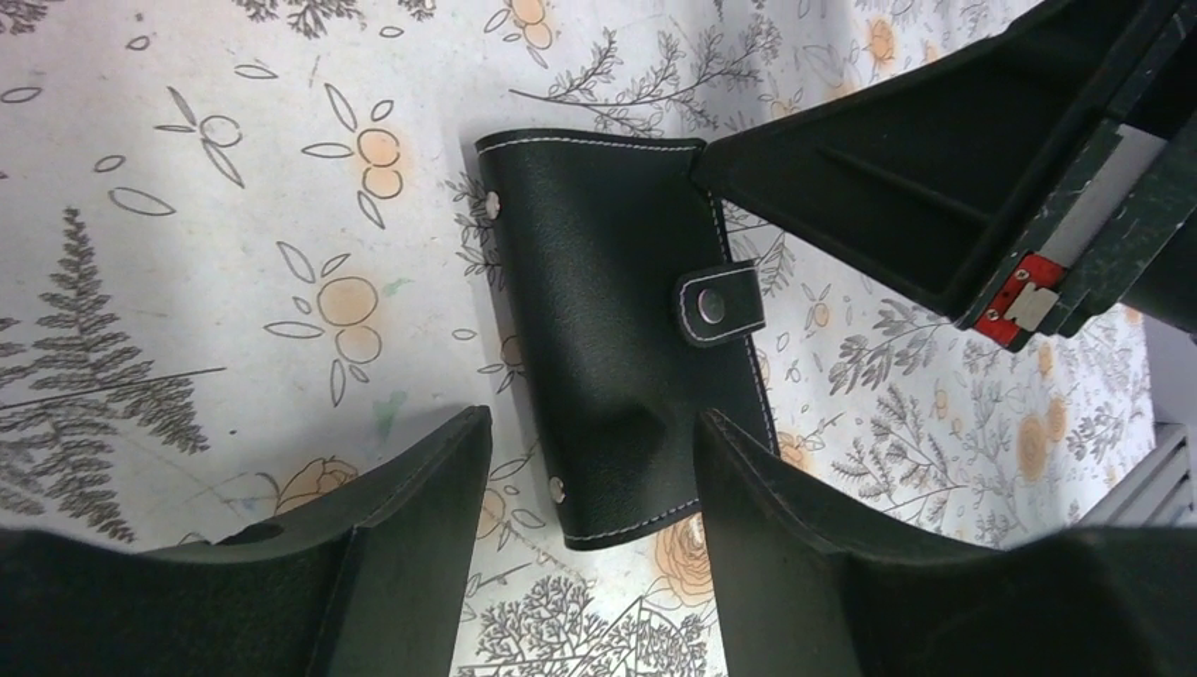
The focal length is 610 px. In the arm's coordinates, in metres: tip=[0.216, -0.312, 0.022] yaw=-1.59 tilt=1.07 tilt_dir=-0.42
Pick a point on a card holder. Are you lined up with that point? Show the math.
Card holder: pixel (637, 310)
Spot straight below the gripper: (586, 420)
Gap right in the image: about 0.016 m
Gap up in the image: about 0.029 m
Image right, in the arm's axes = (cos(yaw), sin(yaw)) = (cos(-1.59), sin(-1.59)) = (-0.019, -1.000)
Image up, in the arm's axes = (-sin(yaw), cos(yaw)) = (1.000, -0.019)
Move = gap right * image right + gap up * image up = 0.016 * (-0.019, -1.000) + 0.029 * (1.000, -0.019) = (0.029, -0.017) m
New position = tip + move = (0.216, -0.312) + (0.029, -0.017) = (0.245, -0.329) m
Distance to move = sqrt(0.029^2 + (-0.017)^2) = 0.034 m
Lined up (within 0.02 m)? 0.034 >= 0.02, so no
